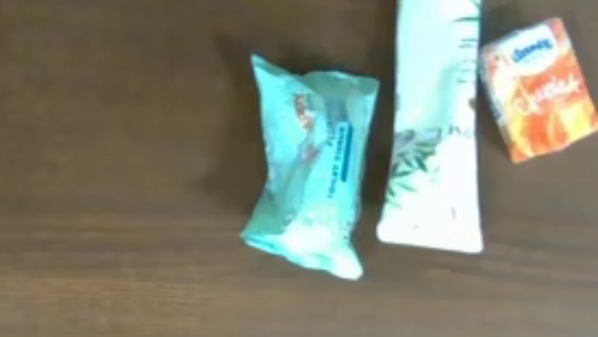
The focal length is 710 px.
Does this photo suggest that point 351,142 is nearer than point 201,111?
Yes

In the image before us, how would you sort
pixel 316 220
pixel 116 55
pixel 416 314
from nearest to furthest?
pixel 316 220
pixel 116 55
pixel 416 314

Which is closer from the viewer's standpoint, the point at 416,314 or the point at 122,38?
the point at 122,38

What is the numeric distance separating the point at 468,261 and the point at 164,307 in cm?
19.6

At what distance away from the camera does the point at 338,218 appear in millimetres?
392

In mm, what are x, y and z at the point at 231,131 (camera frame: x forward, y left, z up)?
(431, 42, 22)

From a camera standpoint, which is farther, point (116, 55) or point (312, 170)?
point (116, 55)

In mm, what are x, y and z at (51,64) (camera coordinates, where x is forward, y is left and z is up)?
(406, 146, 62)

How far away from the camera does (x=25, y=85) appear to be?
0.401m

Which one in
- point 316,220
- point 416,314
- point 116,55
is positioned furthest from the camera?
point 416,314

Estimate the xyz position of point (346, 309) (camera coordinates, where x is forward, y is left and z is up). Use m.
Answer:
(0.439, -0.028, -0.088)

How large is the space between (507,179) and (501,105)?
51 mm

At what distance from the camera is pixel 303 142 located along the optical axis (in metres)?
0.394

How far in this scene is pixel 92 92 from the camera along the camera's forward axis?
41.1cm

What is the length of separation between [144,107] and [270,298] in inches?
5.43

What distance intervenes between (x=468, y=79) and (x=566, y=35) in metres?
0.091

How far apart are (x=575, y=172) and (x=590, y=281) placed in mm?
72

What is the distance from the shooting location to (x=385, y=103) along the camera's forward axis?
0.459 m

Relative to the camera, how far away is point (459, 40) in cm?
41.5

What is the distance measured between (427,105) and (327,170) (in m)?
0.075

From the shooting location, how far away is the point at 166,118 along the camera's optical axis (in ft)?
1.381

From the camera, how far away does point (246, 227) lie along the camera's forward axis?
399 mm

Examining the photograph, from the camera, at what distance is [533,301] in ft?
1.551
